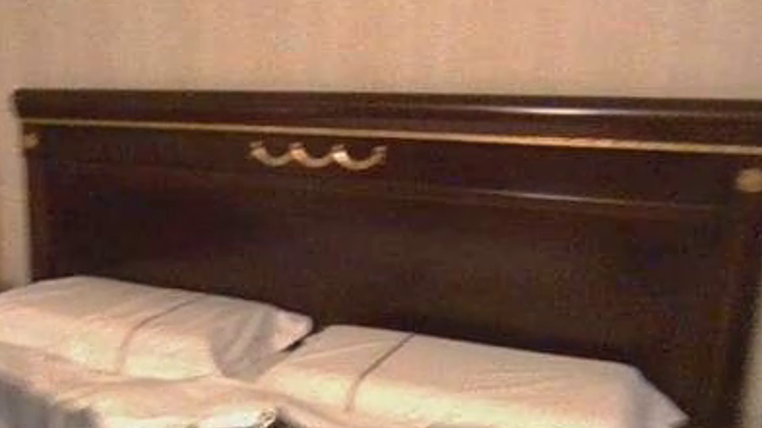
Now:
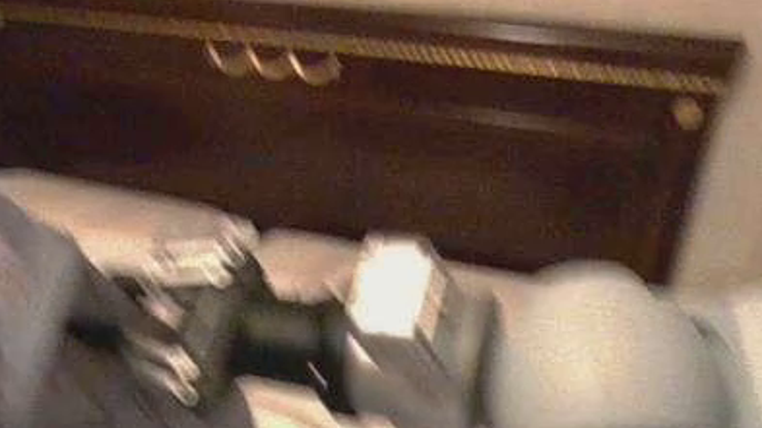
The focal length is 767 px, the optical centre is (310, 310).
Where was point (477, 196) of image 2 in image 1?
[535, 275]
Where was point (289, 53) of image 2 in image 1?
[332, 142]
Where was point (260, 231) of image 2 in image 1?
[313, 325]
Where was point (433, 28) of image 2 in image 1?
[477, 109]
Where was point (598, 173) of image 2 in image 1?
[662, 245]
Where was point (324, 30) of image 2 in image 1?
[366, 117]
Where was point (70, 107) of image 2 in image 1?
[119, 208]
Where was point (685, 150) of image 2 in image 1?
[754, 216]
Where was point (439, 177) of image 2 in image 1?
[493, 258]
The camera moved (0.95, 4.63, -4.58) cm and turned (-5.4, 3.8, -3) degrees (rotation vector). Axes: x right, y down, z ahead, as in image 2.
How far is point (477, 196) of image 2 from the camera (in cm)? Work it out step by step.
Same point in image 1: (535, 275)
Lens distortion: small
Without the rotation = (535, 275) rotated by (5.4, -3.8, 3) degrees = (486, 214)
Parallax in y = 214 - 196 = 18 px
Pixels from centre = 214 - 310 = -96 px
Depth = (focal length * move down - pixels from centre * move ahead) / parallax = (767 * 4.63 - (-96) * (-4.58)) / 18 = (3551.21 - 439.68) / 18 = 3111.53 / 18 = 172.9 cm
